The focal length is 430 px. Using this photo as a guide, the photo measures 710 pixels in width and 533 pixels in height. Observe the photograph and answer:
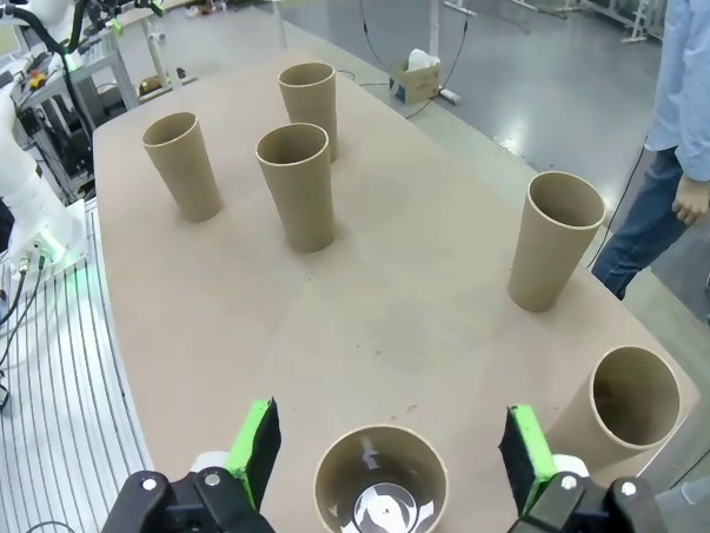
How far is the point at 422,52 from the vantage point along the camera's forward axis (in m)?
2.54

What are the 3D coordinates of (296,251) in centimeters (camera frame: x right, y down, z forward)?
(-8.3, -2.1, 58.3)

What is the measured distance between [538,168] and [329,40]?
8.061 ft

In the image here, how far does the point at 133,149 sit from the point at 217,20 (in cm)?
509.1

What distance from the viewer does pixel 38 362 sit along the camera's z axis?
25.55 inches

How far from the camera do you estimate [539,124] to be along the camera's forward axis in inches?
92.80

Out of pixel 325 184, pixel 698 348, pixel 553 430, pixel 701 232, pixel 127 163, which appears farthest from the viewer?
pixel 701 232

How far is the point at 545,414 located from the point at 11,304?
41.90 inches

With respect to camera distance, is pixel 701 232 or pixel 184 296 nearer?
pixel 184 296

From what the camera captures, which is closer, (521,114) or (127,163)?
(127,163)

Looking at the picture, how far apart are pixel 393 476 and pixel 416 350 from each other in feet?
0.52

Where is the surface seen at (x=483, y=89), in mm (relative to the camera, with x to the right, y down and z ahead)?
(900, -1258, 2683)

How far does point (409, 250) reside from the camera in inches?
22.40

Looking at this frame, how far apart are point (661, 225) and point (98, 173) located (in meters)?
1.38

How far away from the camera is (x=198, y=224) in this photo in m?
0.64

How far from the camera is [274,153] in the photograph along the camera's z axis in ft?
1.70

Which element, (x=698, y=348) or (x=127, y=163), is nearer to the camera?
(x=127, y=163)

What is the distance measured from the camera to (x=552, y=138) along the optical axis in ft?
7.42

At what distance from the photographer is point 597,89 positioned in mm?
2692

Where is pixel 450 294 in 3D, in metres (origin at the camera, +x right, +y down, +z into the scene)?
(0.120, 0.035, 0.518)

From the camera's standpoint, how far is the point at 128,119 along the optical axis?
0.92 metres

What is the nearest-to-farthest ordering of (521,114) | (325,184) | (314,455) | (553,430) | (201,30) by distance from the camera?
(553,430) < (314,455) < (325,184) < (521,114) < (201,30)

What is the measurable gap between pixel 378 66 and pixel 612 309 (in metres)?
3.07
